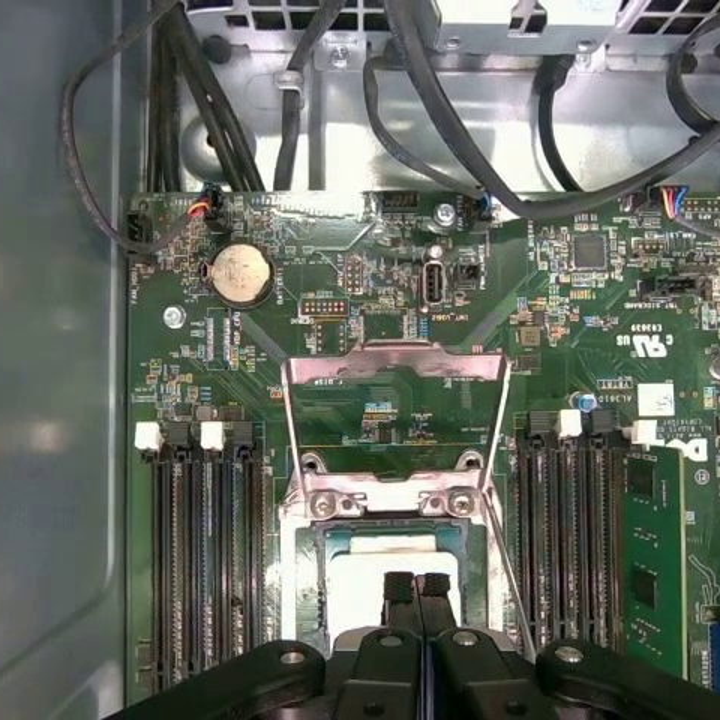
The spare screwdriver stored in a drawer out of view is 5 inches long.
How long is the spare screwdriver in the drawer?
The spare screwdriver is 5 inches long.
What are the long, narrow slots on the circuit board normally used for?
Holding memory modules
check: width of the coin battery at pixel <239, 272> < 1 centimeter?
No
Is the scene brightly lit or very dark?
Brightly lit
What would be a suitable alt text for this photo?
A black gripper reaches over a green circuit board inside a metal case with dark cables along the top.
